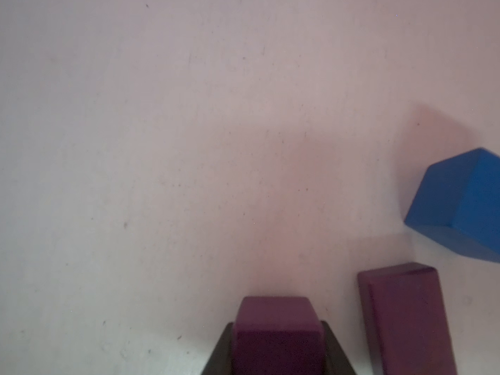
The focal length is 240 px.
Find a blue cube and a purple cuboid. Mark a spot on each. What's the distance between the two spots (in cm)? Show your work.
Blue cube: pixel (482, 205), depth ≈ 8.2 cm
Purple cuboid: pixel (278, 334), depth ≈ 7.1 cm
Difference in the image plane ≈ 8.0 cm
Depth difference = 8.2 − 7.1 = 1.1 cm
Distance = √(difference in the image plane² + depth difference²) = √(8.0² + 1.1²) = 8.1 cm
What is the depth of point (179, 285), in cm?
10.9
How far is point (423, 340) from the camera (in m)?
0.092
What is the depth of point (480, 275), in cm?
11.0
